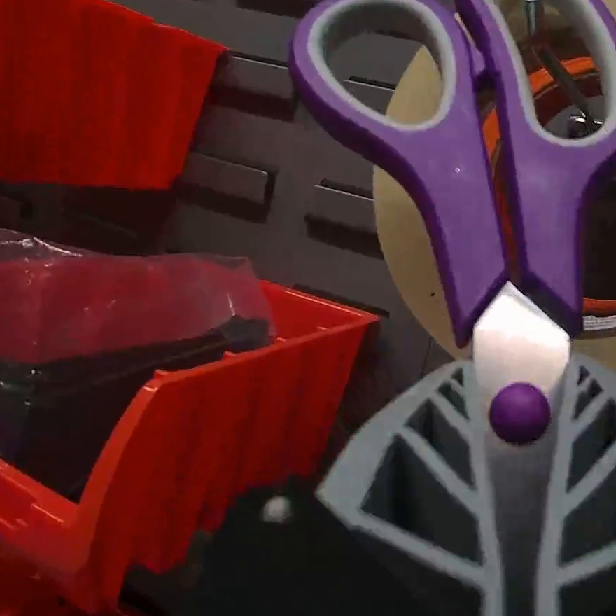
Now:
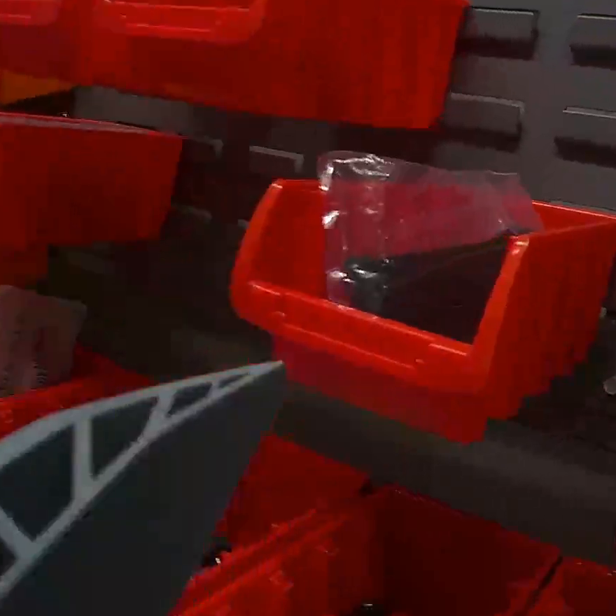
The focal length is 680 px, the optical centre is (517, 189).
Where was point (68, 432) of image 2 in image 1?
on the gripper
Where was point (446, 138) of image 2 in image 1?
[189, 202]
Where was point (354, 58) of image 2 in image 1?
[48, 110]
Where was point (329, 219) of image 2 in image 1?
out of view
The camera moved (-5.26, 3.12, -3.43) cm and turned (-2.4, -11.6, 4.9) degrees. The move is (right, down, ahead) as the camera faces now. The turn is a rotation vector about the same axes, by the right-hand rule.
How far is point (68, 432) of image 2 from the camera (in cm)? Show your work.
Same point in image 1: it moves with the camera, so can't triangulate
Depth by eye ≈ 7.3 cm
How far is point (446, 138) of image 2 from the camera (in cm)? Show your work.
Same point in image 1: (189, 202)
Lens distortion: too large to triangulate
Depth by eye ≈ 39.0 cm
